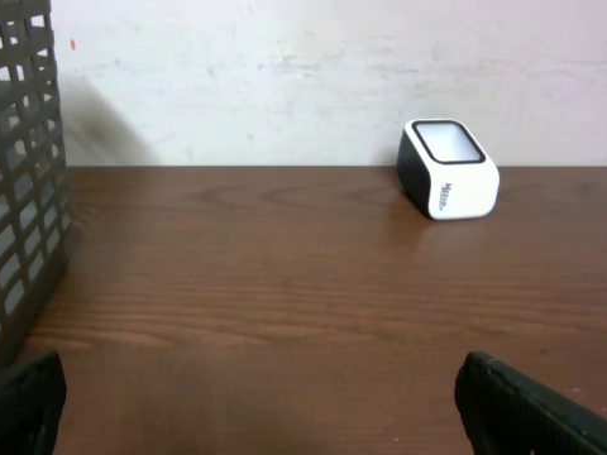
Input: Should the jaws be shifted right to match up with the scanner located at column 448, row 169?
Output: Yes.
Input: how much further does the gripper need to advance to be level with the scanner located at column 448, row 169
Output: 37.9 centimeters in the pointing direction.
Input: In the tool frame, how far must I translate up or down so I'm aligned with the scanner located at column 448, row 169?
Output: You'd move 7.4 centimeters down.
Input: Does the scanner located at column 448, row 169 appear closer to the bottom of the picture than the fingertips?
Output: No.
